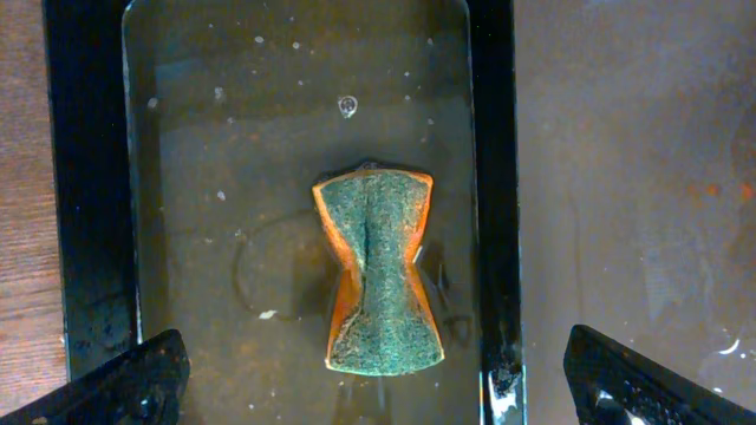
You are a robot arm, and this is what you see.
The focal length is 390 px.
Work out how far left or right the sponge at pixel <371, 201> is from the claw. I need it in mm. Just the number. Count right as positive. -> -3
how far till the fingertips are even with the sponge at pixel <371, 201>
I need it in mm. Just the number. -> 82
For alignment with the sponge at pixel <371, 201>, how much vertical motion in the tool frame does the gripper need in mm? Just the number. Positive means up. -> 3
